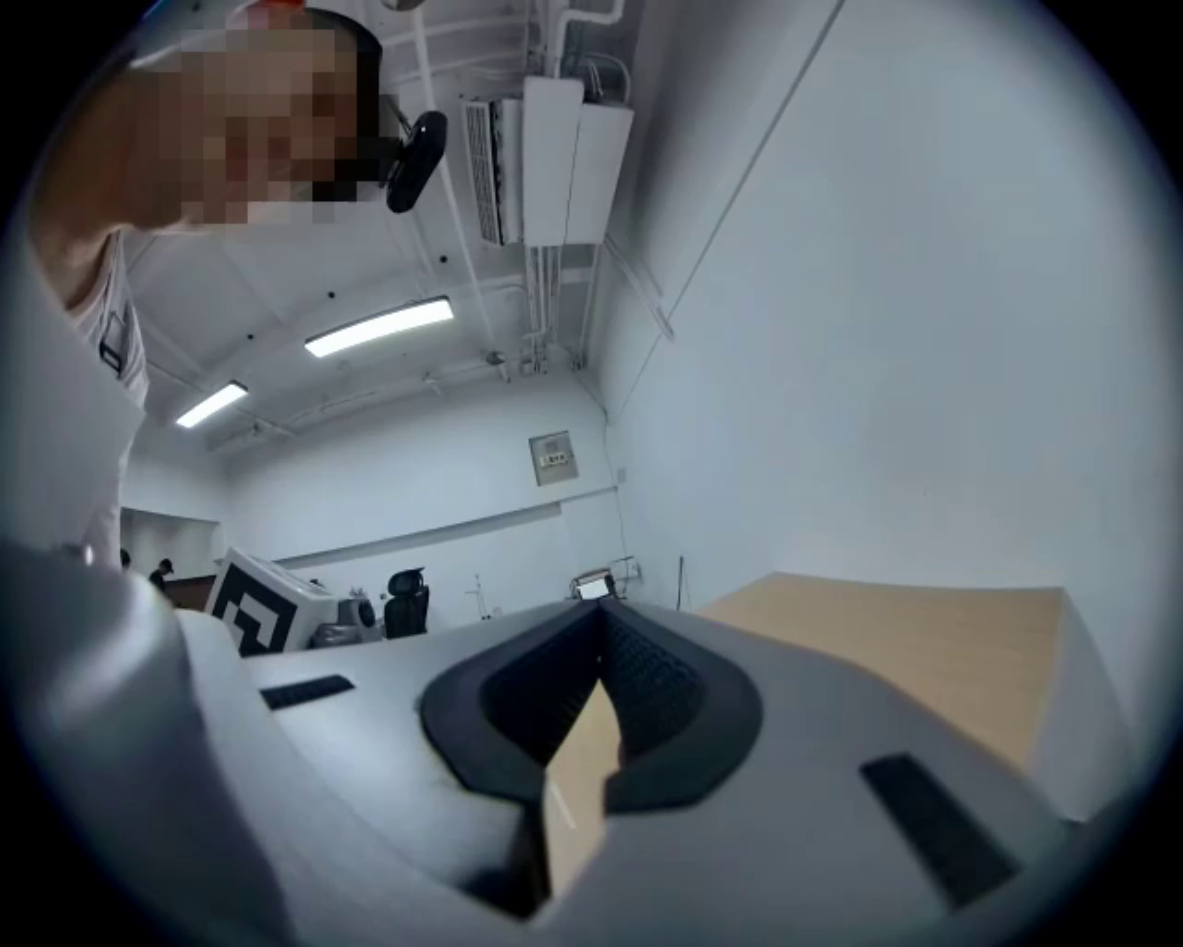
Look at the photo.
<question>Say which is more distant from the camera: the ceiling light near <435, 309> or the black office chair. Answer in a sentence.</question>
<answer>The ceiling light is the farther one.</answer>
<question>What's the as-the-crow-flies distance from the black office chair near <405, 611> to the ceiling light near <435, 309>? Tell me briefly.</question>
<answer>Roughly 197.1 cm in a straight line.</answer>
